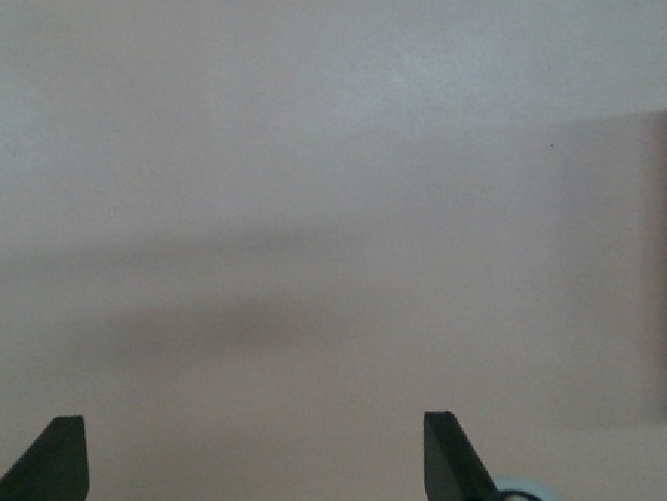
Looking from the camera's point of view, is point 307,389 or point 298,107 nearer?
point 298,107

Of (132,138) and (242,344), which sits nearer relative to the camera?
(132,138)

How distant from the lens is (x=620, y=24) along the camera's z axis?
57.9 centimetres

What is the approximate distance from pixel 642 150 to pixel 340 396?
1.351ft

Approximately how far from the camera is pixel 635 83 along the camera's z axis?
590mm

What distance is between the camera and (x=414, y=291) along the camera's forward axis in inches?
24.82

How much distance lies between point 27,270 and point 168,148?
0.21 m

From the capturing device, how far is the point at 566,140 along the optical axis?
60.1 centimetres

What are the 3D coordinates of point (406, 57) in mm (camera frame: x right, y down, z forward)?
(75, -200, 585)

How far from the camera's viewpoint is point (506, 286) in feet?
2.06

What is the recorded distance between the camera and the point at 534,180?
0.61 m

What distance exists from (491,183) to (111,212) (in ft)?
1.34

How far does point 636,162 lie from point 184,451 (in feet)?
1.92

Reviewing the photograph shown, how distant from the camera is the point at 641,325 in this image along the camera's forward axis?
0.64m

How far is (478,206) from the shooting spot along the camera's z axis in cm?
61.4

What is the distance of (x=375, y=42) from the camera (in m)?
0.58

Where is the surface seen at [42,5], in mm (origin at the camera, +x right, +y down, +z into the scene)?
(-311, -261, 573)

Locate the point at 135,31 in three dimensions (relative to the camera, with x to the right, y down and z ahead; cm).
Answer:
(-20.9, -23.1, 57.9)

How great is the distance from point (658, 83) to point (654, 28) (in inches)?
2.16

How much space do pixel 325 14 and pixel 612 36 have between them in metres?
0.29
